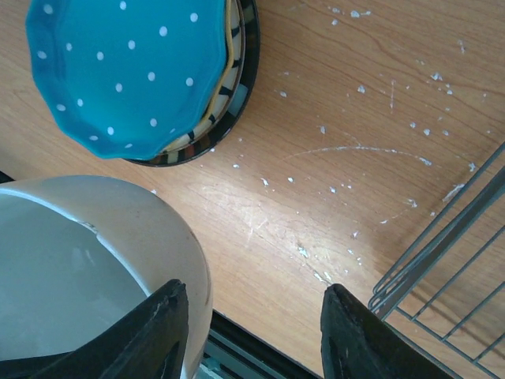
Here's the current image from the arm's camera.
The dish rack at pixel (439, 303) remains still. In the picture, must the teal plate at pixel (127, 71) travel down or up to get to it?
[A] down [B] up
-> A
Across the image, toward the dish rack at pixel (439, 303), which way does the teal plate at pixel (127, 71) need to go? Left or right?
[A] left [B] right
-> B
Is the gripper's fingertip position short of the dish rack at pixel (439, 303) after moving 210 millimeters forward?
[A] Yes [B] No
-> B
